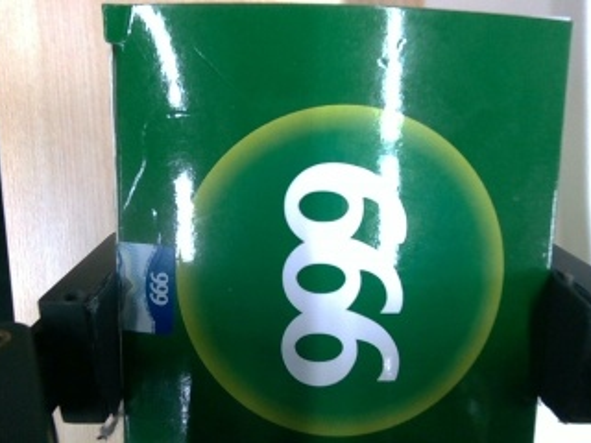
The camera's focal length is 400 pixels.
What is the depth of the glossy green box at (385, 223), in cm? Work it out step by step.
Physical size ≈ 7.7 cm
Opposite edges: (119, 223), (551, 223)
Size in pixels = 551 - 119 = 432 px
Distance = focal length · physical size / size in pixels = 400 · 7.7 / 432 = 7.1 cm
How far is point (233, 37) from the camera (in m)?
0.065
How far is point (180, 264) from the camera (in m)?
0.070
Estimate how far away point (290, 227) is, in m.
0.069
